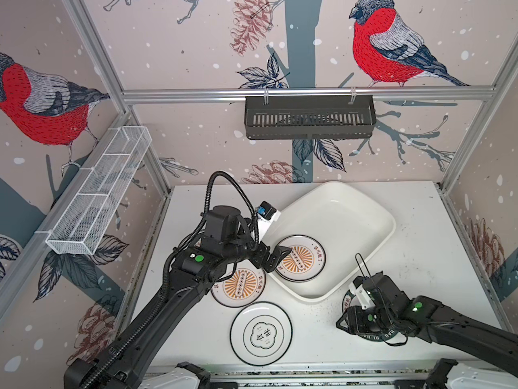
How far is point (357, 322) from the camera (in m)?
0.718
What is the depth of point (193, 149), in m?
1.144
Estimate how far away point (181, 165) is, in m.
1.199
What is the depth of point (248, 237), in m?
0.670
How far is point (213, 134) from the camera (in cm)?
109.2
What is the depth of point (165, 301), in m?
0.476
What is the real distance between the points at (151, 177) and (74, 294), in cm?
54.7
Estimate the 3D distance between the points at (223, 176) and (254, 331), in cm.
48.7
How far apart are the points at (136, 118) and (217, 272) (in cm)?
74.5
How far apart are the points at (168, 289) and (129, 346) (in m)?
0.099
